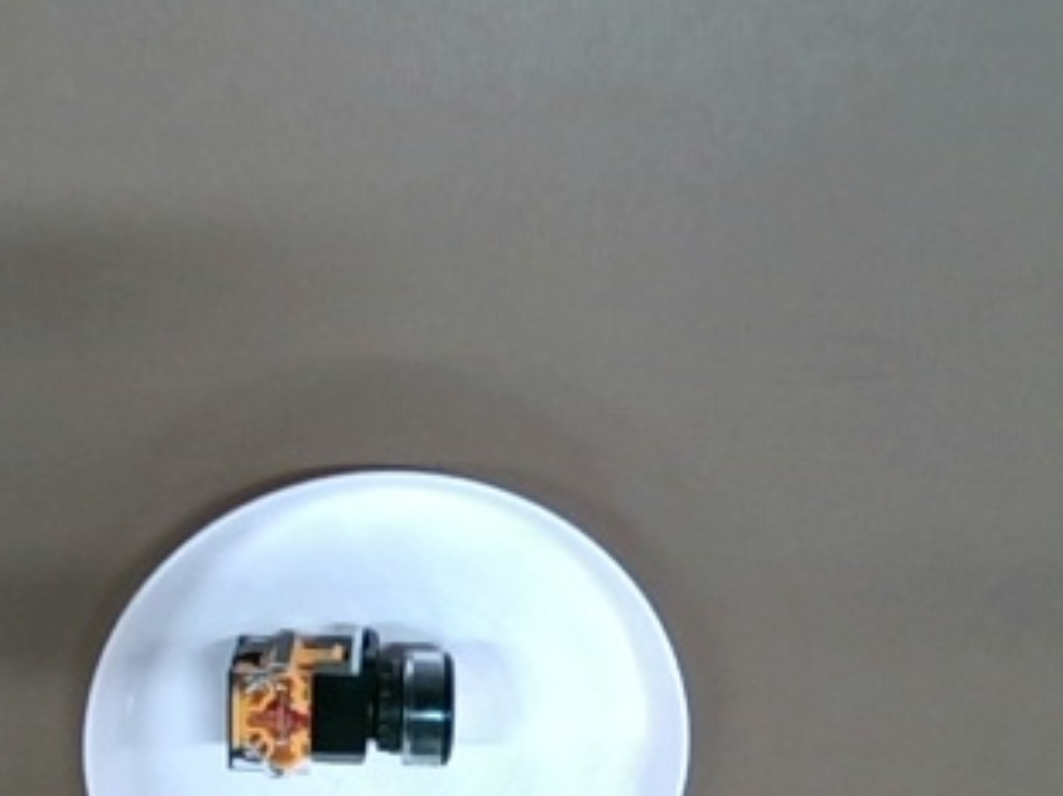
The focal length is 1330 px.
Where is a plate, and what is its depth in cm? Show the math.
Location: (575, 729)
Endpoints: (85, 784), (682, 683)
Span in the image = √((682 - 85)² + (784 - 683)²) = 605 px
True span ≈ 18.5 cm
Depth = focal length × true span / span in the image = 1330 × 18.5 / 605 = 40.7 cm
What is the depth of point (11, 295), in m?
0.376
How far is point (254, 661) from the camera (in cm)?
39.3
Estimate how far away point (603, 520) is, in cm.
40.1
